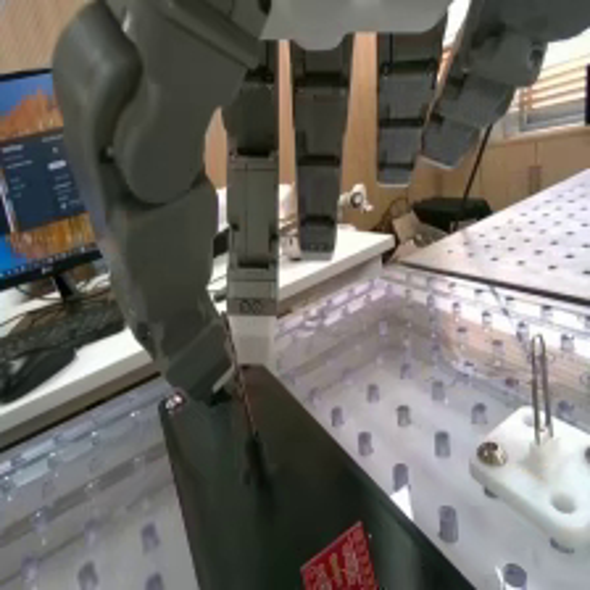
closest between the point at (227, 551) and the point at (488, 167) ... point at (227, 551)
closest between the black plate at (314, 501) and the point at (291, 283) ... black plate at (314, 501)
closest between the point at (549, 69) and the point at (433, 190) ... point at (549, 69)
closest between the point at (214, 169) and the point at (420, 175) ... point at (214, 169)
